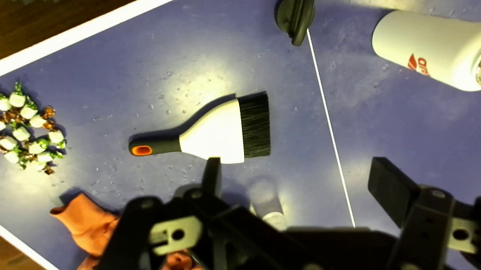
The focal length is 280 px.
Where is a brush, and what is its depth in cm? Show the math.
Pixel: (217, 135)
Edge pixels: (129, 140), (269, 125)
Size in the image = sqrt((269 - 129)^2 + (140 - 125)^2) = 141 px
Actual size: about 29.0 cm
Depth = focal length * actual size / size in the image = 280 * 29.0 / 141 = 57.6 cm
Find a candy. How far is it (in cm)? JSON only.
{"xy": [21, 133], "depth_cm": 50.5}
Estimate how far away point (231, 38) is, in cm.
49.9
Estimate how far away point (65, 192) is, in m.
0.589
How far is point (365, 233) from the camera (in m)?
0.092
